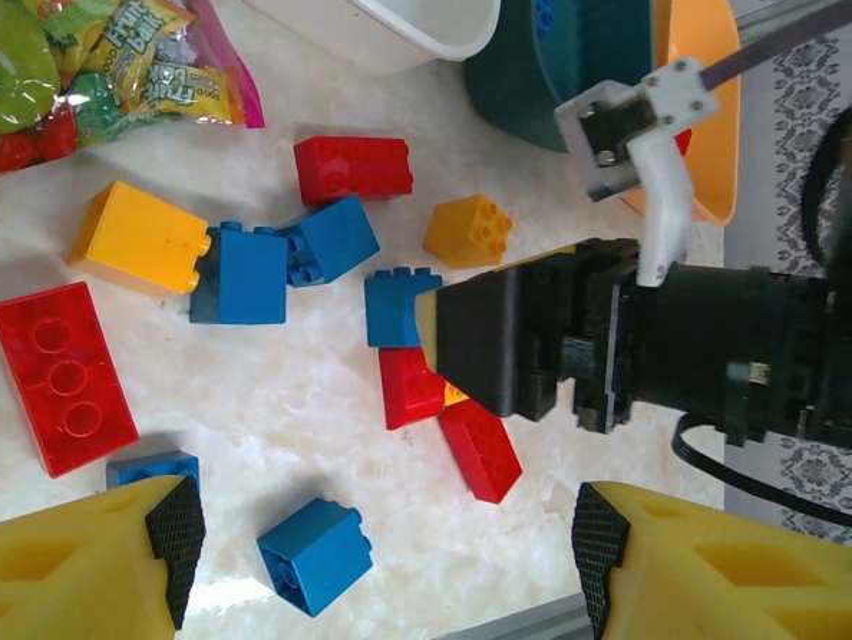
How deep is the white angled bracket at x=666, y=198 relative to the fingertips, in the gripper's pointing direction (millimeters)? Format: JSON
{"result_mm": 123}

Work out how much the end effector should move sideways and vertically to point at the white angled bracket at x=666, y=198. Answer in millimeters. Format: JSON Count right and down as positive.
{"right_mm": 97, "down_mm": -18}

